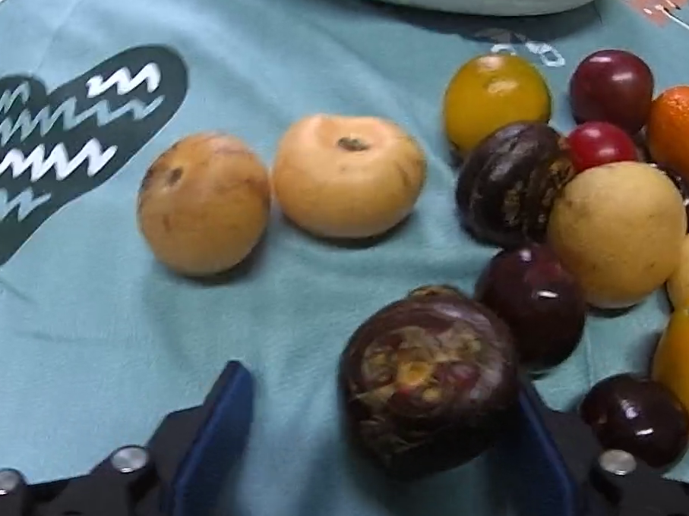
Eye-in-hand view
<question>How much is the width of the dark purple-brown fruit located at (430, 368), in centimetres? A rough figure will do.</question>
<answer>Approx. 4 cm.</answer>
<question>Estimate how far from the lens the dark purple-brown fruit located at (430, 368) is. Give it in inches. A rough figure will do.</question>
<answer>Approx. 4 in.</answer>
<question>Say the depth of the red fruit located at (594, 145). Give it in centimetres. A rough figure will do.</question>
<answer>Approx. 14 cm.</answer>
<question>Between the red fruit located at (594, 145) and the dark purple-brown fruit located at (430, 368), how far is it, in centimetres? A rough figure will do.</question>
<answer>Approx. 10 cm.</answer>
